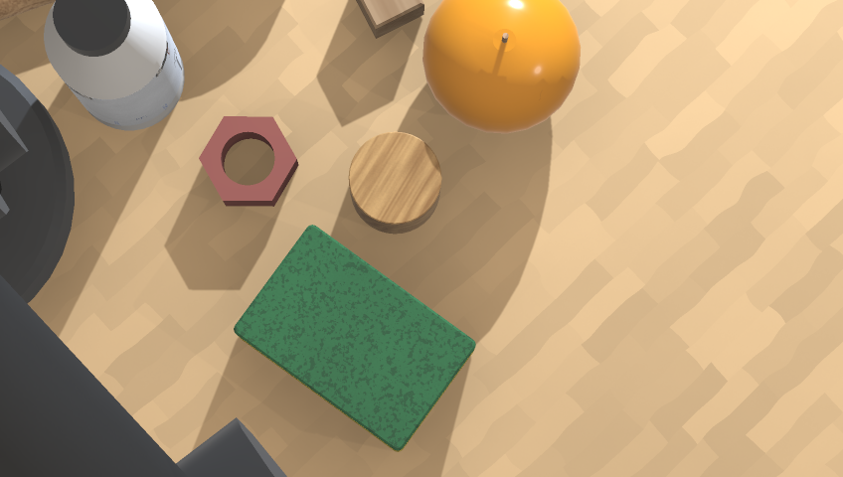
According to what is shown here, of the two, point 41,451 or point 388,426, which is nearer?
point 41,451

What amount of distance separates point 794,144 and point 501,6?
0.160 m

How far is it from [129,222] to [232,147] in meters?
0.058

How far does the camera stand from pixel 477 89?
1.031 m

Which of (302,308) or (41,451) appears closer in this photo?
(41,451)

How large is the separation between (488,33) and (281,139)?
11.0 cm

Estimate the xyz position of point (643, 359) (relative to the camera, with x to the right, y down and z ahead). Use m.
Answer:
(0.101, 0.055, 1.077)

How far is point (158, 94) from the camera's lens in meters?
1.038

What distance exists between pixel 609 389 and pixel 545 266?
6.3cm

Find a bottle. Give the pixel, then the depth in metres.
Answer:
[115,60], 0.970 metres

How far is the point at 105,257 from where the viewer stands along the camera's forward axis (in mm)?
1080

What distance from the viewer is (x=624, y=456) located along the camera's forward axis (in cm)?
107.2

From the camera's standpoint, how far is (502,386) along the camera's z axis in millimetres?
1075

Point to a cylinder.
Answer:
[395, 182]

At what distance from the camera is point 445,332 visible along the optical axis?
1042mm

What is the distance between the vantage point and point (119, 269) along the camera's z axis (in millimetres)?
1080

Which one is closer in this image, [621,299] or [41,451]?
[41,451]

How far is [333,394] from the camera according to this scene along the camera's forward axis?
40.90 inches

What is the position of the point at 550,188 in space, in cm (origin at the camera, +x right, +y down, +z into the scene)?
(5.9, -2.3, 108.5)
